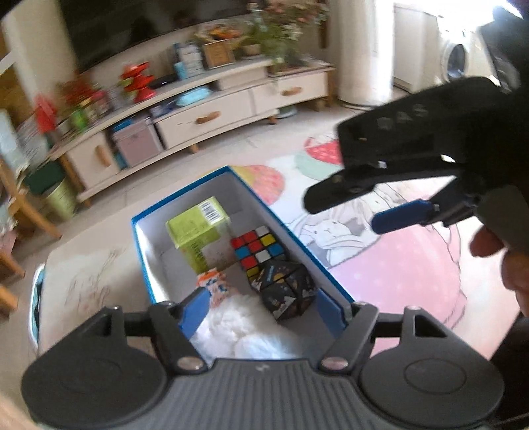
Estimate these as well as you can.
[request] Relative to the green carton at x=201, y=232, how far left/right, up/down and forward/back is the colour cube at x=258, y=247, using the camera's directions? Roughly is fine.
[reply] 8 centimeters to the right, 2 centimeters down, 1 centimeter forward
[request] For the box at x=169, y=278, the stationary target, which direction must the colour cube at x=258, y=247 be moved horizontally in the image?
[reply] left
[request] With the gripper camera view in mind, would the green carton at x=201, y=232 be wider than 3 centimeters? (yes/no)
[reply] yes
